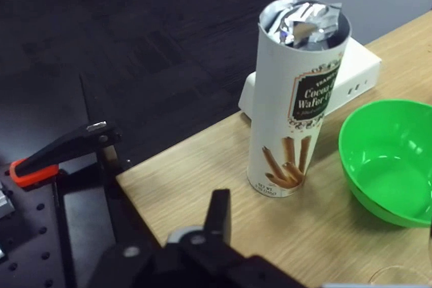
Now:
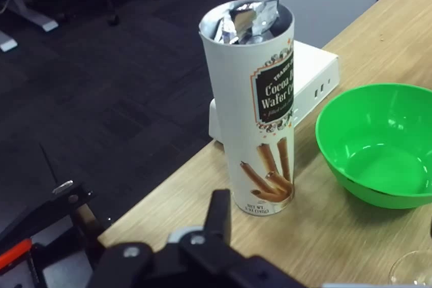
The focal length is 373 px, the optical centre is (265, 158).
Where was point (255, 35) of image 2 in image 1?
[310, 42]
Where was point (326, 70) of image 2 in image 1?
[366, 72]
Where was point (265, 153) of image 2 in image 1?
[288, 145]
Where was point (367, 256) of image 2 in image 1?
[354, 260]
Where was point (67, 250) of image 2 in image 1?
[88, 182]
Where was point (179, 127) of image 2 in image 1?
[206, 73]
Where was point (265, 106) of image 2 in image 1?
[301, 106]
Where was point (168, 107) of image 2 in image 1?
[200, 50]
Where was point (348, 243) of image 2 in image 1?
[340, 243]
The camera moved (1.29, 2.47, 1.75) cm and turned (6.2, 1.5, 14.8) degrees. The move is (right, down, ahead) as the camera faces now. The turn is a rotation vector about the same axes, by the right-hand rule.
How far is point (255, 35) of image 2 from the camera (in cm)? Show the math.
In image 1: (310, 42)
Lens distortion: small
Corrected for the turn = (310, 42) rotated by (-6.2, -1.5, -14.8) degrees = (274, 79)
Disparity in y = 79 - 35 = 44 px
Pixels from centre = 79 - 158 = -79 px
Depth = (focal length * move down - pixels from centre * move ahead) / disparity = (373 * 2.47 - (-79) * 1.75) / 44 = (921.31 - (-138.25)) / 44 = 1059.56 / 44 = 24.1 cm
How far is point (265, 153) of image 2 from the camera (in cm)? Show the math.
In image 1: (288, 145)
Lens distortion: small
Corrected for the turn = (288, 145) rotated by (-6.2, -1.5, -14.8) degrees = (279, 181)
Disparity in y = 181 - 153 = 28 px
Pixels from centre = 181 - 158 = 23 px
Depth = (focal length * move down - pixels from centre * move ahead) / disparity = (373 * 2.47 - 23 * 1.75) / 28 = (921.31 - 40.25) / 28 = 881.06 / 28 = 31.5 cm
